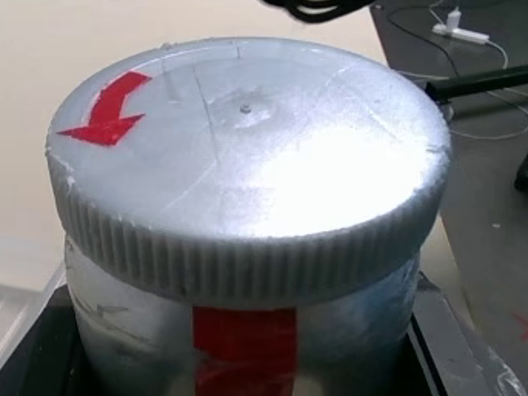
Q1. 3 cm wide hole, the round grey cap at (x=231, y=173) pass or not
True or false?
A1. False

